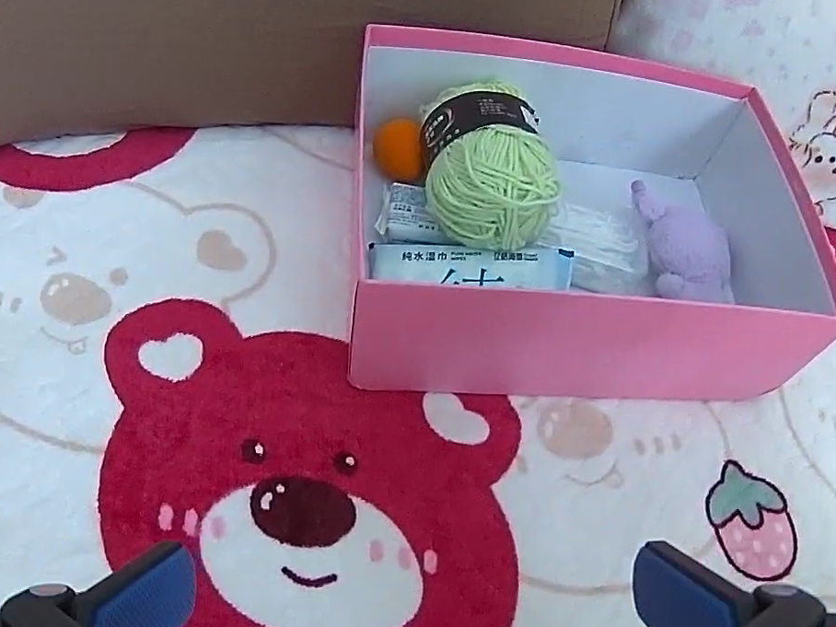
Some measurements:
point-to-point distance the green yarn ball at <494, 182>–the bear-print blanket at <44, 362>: 11 in
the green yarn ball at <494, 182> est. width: 3 in
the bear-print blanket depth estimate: 15 in
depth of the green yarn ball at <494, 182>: 14 in
